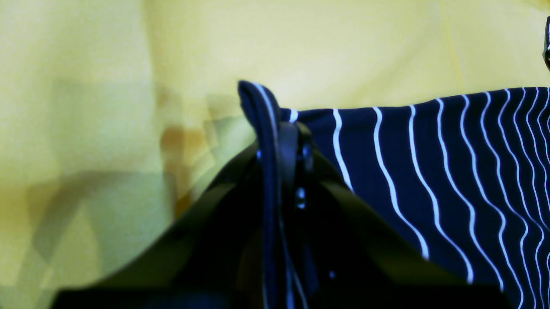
Pixel x=213, y=144 lies at roughly 13 cm from the camera.
The depth of pixel x=255, y=14 exceeds that of pixel x=374, y=248 by 8 cm.
Measured point to point, pixel x=255, y=14 and pixel x=144, y=232 are 13 cm apart.
